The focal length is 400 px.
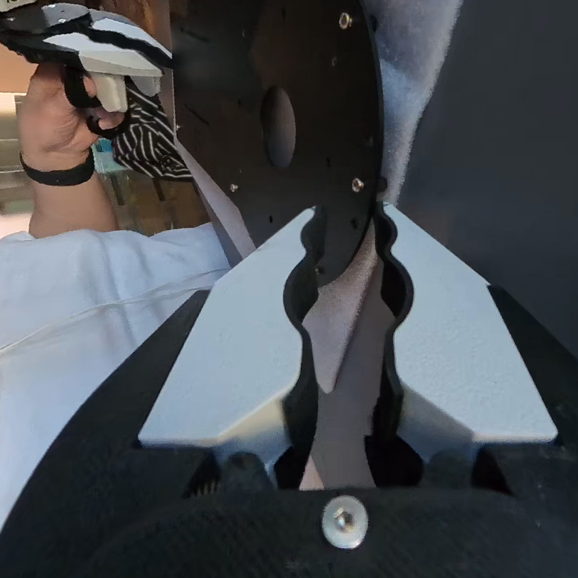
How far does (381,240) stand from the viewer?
0.12m

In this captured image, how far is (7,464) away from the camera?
11.06 inches

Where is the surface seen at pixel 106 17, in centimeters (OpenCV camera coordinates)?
(-16.6, -25.8, 37.9)

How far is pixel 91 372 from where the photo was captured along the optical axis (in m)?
0.31

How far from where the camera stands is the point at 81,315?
33.9 cm

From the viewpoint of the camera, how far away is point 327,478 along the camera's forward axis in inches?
10.57

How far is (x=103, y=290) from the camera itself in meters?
0.36

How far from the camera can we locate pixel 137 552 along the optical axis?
5.5cm

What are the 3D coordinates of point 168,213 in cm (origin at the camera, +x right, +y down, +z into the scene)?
(-85.5, -60.1, 312.4)

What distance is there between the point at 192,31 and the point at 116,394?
28.2cm

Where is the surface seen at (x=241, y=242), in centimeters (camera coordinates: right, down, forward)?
(-3.1, -3.8, 30.3)

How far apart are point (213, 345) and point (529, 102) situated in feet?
0.32

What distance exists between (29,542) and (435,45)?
141 mm

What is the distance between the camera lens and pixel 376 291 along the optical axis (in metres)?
0.17

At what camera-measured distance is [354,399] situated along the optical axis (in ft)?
0.70
